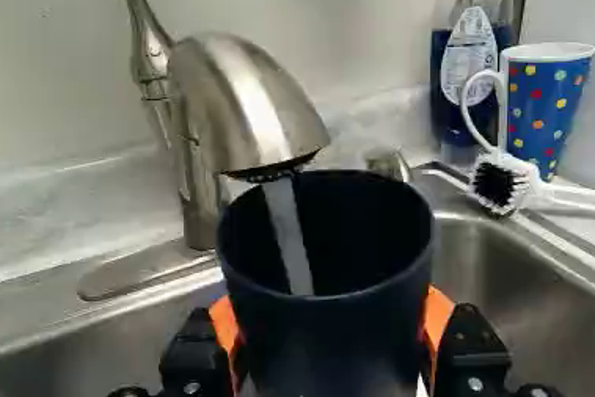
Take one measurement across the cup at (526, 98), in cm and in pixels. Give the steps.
Physical size ≈ 11.2 cm
Edges: (470, 80), (573, 114)
Apparent size = √((573 − 470)² + (114 − 80)²) = 108 px
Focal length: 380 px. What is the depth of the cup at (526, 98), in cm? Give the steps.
Depth = focal length × physical size / apparent size = 380 × 11.2 / 108 = 39.4 cm
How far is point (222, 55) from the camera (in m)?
0.157
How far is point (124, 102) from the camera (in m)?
0.393
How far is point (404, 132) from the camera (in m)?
0.513
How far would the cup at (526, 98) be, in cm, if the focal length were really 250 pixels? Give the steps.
Depth = focal length × physical size / apparent size = 250 × 11.2 / 108 = 25.9 cm
